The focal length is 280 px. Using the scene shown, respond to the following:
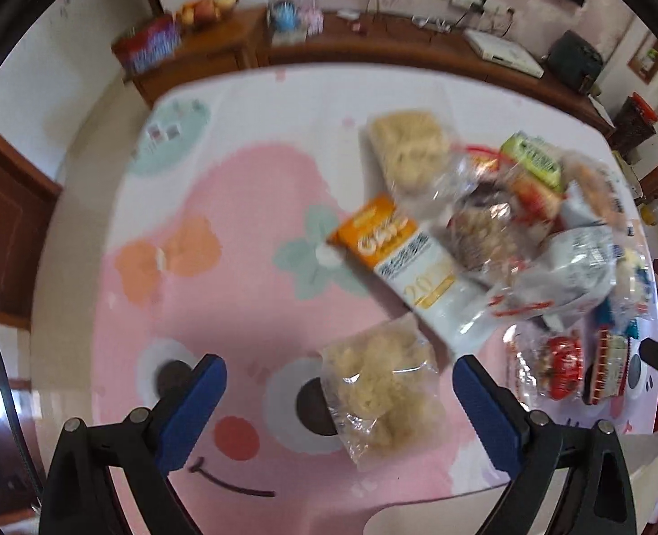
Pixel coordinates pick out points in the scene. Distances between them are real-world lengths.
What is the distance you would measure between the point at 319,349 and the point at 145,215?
19.5 cm

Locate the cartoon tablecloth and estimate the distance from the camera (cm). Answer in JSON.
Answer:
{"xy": [212, 290], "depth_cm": 19.0}

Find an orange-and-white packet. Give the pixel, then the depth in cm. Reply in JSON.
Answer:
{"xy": [406, 262], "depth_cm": 16.5}

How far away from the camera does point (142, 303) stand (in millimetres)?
189

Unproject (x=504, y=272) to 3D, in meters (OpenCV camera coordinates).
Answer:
(0.106, 0.002, 0.145)

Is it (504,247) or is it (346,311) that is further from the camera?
(346,311)

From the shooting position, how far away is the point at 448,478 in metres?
0.143

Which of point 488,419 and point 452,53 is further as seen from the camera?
point 452,53

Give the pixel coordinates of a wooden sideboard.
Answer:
(383, 33)

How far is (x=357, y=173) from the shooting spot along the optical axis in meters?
0.213

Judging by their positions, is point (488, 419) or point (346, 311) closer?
point (488, 419)

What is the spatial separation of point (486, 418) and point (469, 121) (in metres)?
0.273

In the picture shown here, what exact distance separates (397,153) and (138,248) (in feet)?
0.745

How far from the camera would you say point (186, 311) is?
186mm

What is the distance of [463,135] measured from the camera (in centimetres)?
22.6

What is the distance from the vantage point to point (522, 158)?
0.199m

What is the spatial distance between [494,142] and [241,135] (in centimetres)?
24.8

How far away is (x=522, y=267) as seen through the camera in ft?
0.471

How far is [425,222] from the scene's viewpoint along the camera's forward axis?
179mm

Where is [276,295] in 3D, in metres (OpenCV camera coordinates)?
(-0.036, 0.019, 0.187)
